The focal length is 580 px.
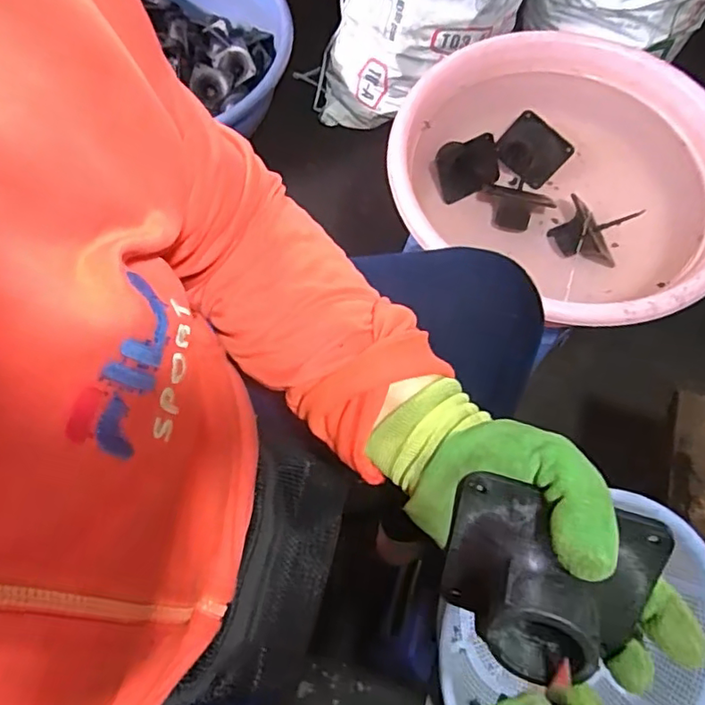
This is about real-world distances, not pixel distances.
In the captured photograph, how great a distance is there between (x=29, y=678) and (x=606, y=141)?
854mm

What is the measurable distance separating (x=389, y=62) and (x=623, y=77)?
1.958 feet

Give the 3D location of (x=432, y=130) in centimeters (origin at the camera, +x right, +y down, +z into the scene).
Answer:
(10.7, -30.2, 78.1)

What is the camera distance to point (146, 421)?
223mm

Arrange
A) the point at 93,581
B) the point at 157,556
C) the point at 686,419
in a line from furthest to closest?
the point at 686,419
the point at 157,556
the point at 93,581

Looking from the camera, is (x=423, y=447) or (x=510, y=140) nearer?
(x=423, y=447)

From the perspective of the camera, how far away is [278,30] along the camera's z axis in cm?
136.6

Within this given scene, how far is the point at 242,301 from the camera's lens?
0.346 meters

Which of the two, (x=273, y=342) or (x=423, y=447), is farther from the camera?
(x=273, y=342)

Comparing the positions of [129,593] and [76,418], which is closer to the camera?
[76,418]

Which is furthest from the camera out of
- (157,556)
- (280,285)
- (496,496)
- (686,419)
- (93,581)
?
(686,419)

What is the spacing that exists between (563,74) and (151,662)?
851mm

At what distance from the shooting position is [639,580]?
27.0 cm

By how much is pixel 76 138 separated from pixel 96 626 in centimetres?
17.3

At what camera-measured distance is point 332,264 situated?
1.135ft

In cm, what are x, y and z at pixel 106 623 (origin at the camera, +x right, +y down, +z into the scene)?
(-9.2, 10.1, 21.5)

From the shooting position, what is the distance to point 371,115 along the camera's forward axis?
1.398 metres

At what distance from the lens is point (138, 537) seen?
226mm

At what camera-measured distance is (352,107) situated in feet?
4.587

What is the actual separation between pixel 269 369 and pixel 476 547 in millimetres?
156

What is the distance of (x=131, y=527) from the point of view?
8.71 inches

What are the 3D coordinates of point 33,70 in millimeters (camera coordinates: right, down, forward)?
(-95, -84, 166)

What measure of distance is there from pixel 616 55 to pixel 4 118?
844mm
